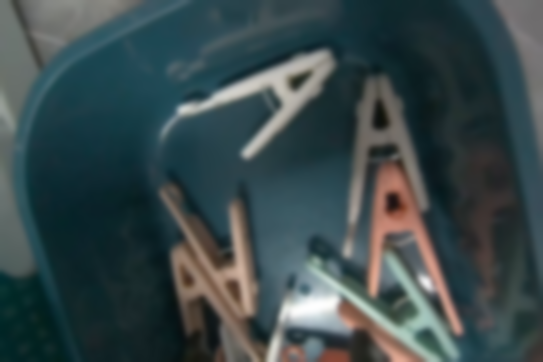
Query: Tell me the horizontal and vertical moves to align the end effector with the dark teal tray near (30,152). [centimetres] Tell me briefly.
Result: Approximately 8.8 cm to the left and 4.9 cm up.
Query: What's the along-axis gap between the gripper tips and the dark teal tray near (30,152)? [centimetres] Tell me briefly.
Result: 3.6 cm in the pointing direction.
